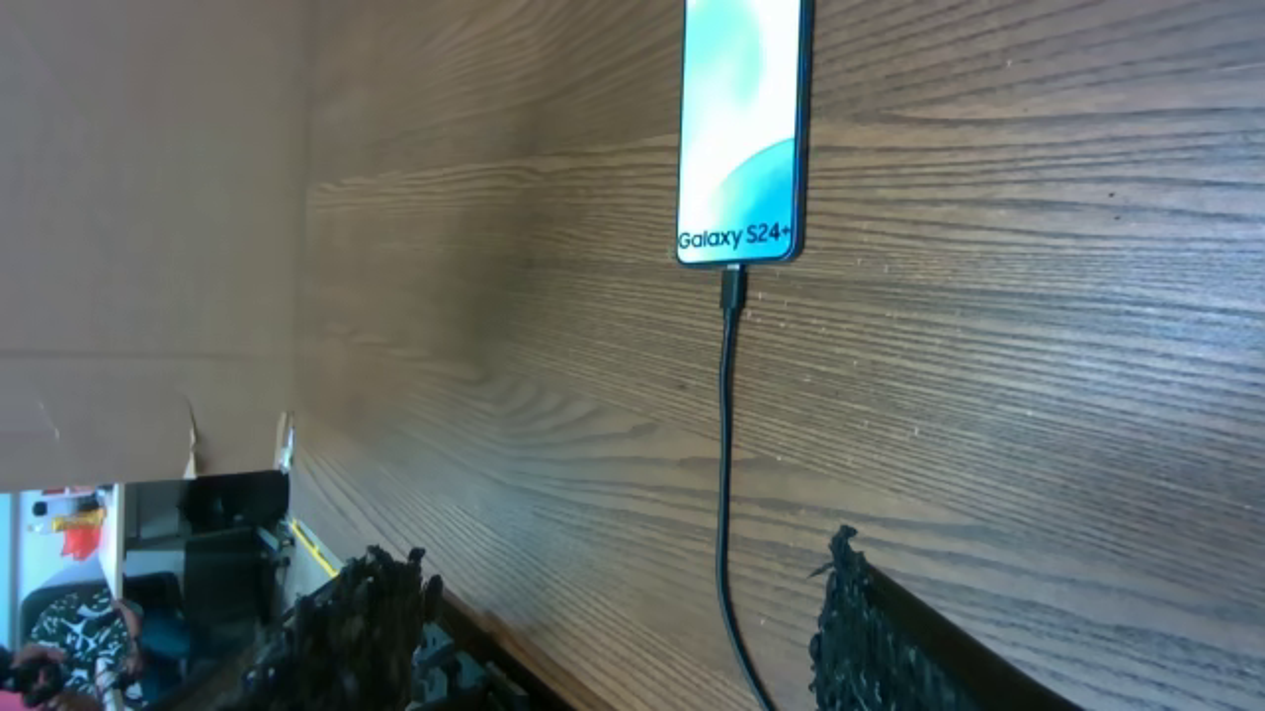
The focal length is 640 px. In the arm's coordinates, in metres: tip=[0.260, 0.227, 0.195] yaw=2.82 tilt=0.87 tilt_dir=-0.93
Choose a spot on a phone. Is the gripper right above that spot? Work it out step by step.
Phone: pixel (748, 36)
Spot straight below the gripper: (1009, 455)
Offset right in the image ≈ -0.113 m
Offset up in the image ≈ 0.199 m
Image right, in the arm's axes = (cos(yaw), sin(yaw)) = (cos(2.82), sin(2.82)) = (-0.949, 0.316)
Image up, in the arm's axes = (-sin(yaw), cos(yaw)) = (-0.316, -0.949)
Move = offset right × image right + offset up × image up = -0.113 × (-0.949, 0.316) + 0.199 × (-0.316, -0.949) = (0.044, -0.225) m
New position = tip + move = (0.260, 0.227) + (0.044, -0.225) = (0.304, 0.002) m
Length of the move = √(0.044² + (-0.225)²) = 0.229 m
Lined up (within 0.02 m)? 0.229 ≥ 0.02, so no
